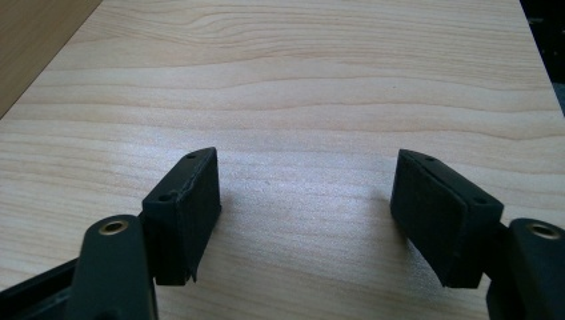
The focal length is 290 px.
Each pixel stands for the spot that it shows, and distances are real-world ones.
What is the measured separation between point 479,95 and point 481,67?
0.062ft

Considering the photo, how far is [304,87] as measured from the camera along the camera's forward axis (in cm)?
13.3

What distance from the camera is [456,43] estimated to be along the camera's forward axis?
148 mm

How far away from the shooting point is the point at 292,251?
98mm

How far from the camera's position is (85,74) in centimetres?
13.7

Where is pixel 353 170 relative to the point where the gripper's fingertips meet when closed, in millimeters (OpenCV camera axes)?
(19, -5, 1)

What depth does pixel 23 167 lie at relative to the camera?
113mm

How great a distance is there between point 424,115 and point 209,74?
10.0 centimetres

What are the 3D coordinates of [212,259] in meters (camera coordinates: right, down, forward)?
(-0.023, 0.033, 0.097)

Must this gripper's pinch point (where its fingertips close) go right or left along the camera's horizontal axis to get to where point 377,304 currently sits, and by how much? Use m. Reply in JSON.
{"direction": "right", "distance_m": 0.021}

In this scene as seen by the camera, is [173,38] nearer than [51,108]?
No

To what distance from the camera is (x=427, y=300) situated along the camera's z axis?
0.091 metres

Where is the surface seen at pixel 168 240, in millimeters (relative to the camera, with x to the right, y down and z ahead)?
(-25, 18, 65)

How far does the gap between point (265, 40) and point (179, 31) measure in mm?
47

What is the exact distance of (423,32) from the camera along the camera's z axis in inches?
6.00

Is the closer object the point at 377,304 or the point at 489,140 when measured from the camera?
the point at 377,304

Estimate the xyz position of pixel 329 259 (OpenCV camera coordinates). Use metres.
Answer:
(0.016, 0.033, 0.097)

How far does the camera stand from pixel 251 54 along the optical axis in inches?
5.66

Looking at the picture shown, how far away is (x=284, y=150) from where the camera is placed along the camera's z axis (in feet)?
0.385

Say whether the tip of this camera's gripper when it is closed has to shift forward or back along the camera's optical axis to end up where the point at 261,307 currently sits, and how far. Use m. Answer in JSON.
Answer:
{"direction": "back", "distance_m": 0.022}

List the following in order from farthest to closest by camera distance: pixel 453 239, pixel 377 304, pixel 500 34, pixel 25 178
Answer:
1. pixel 500 34
2. pixel 25 178
3. pixel 377 304
4. pixel 453 239

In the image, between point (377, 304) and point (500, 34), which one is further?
point (500, 34)

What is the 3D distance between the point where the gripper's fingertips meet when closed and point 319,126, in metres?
0.026

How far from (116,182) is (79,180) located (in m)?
0.015

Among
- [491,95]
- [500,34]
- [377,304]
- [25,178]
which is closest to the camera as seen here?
[377,304]

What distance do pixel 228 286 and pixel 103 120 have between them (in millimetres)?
89

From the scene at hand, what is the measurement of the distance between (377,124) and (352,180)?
0.030 metres
